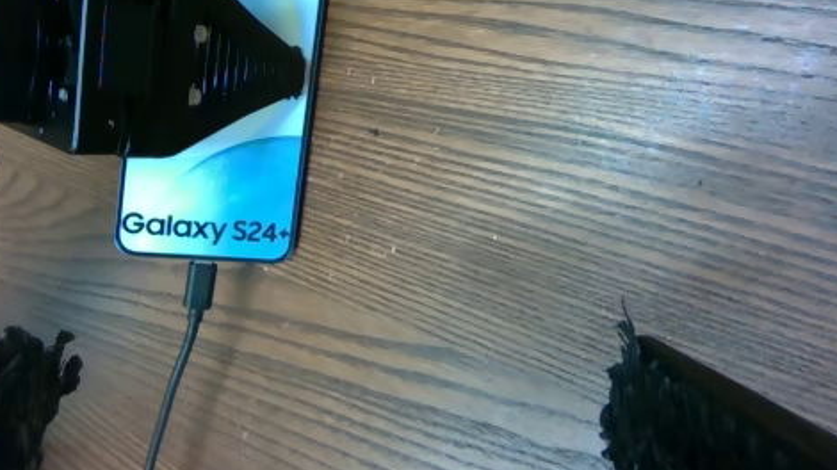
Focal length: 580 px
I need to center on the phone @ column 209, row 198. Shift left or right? left
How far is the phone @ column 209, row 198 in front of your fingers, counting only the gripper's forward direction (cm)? 14.8 centimeters
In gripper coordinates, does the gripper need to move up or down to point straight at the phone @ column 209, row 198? down
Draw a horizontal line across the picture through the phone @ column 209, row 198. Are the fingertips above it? no
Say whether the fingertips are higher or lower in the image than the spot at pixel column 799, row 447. higher
